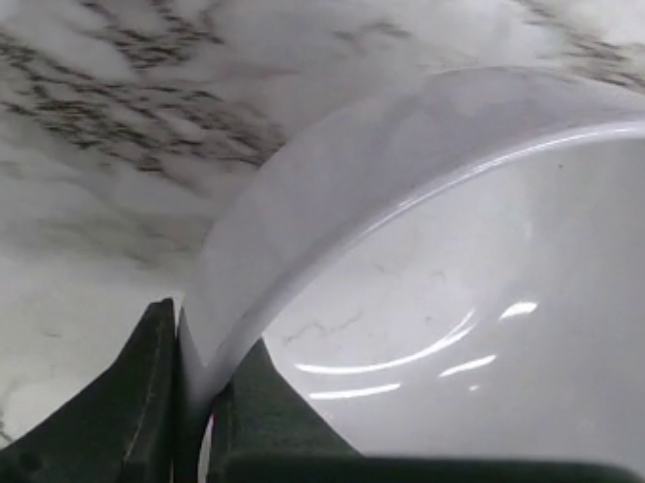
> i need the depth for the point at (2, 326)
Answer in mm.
174 mm
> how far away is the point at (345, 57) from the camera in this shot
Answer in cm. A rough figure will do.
17 cm
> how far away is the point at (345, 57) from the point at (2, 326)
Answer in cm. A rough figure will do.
10 cm
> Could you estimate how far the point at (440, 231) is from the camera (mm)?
164 mm
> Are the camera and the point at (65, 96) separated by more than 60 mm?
Yep
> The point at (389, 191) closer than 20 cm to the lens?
Yep
